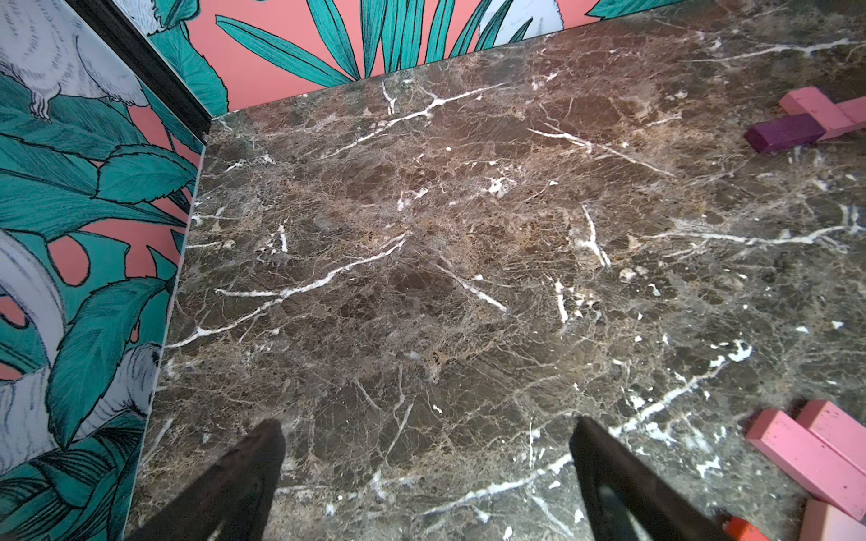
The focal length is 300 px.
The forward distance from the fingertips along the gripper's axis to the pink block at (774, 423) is 8.7 cm.
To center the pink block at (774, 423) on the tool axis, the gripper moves 25.8 cm right and 11.3 cm down.
